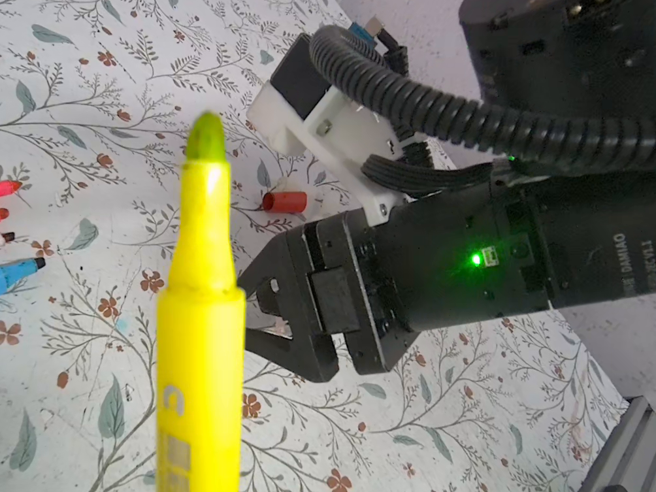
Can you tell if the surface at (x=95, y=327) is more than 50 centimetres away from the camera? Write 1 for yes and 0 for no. 0
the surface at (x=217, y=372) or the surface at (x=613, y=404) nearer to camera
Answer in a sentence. In this photo, of the surface at (x=217, y=372) and the surface at (x=613, y=404), the one closer to the camera is the surface at (x=217, y=372).
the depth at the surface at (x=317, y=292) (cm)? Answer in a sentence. The camera is separated from the surface at (x=317, y=292) by 19.9 centimetres.
